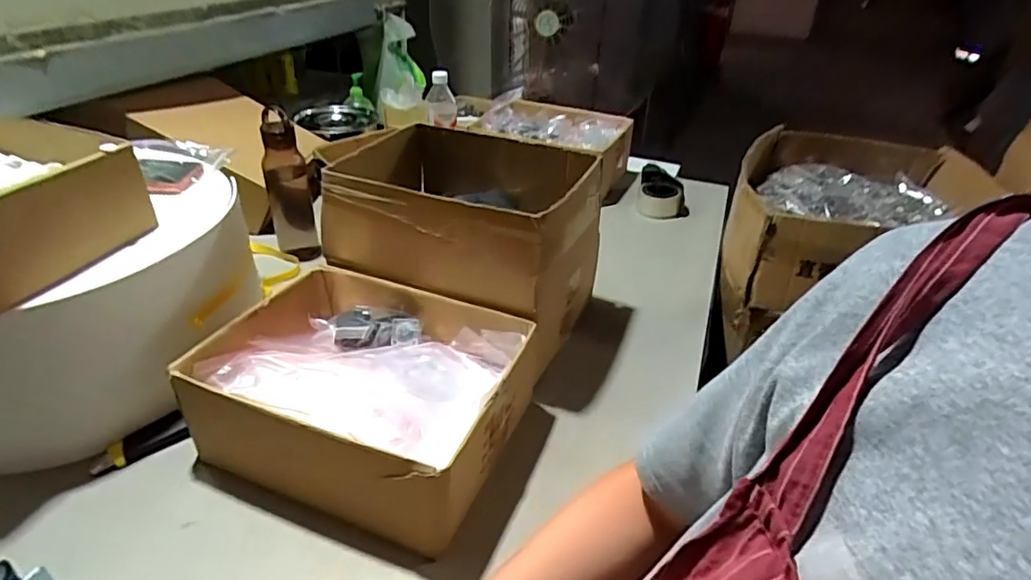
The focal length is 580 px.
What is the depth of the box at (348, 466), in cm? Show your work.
Edges: (177, 358), (482, 487)
Physical size ≈ 37.8 cm
Size in the image = √((482 - 177)² + (487 - 358)²) = 331 px
Distance from the camera = focal length × physical size / size in the image = 580 × 37.8 / 331 = 66.2 cm
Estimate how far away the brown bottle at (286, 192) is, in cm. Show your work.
Edges: (272, 104), (303, 260)
Physical size ≈ 26.8 cm
Size in the image = √((303 - 272)² + (260 - 104)²) = 159 px
Distance from the camera = focal length × physical size / size in the image = 580 × 26.8 / 159 = 97.8 cm
